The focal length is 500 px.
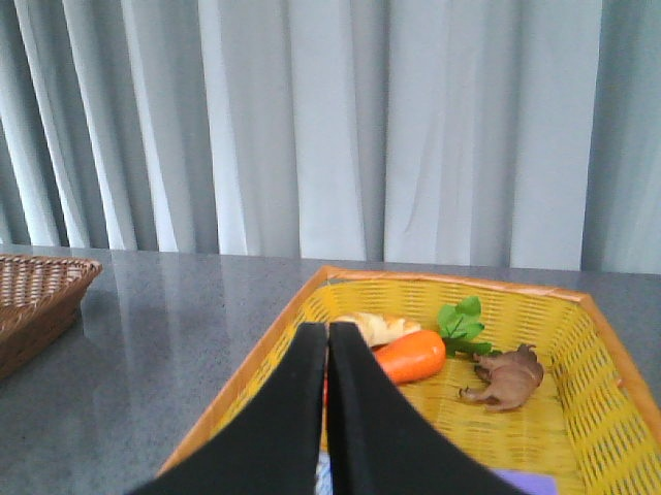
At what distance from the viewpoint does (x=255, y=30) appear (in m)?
0.720

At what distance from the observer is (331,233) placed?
781mm

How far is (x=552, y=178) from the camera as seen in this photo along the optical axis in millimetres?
676

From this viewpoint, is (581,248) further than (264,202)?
No

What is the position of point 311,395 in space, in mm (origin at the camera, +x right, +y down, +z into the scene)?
(-4, 26, 82)

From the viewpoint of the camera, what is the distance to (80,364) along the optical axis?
0.534m

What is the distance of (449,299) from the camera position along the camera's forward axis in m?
0.547

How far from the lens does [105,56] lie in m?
0.780

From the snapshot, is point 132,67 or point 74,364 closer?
point 74,364

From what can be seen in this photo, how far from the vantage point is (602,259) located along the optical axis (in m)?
0.714

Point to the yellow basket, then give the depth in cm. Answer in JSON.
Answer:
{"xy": [578, 413], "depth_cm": 40.3}

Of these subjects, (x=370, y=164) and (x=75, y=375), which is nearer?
(x=75, y=375)

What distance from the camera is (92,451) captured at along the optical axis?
0.415 meters

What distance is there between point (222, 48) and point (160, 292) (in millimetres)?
355

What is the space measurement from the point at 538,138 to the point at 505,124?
0.046 metres

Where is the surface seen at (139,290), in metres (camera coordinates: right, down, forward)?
(-0.265, 0.073, 0.693)

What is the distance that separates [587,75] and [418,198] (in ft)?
0.844

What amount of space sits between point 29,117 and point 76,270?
1.206 ft
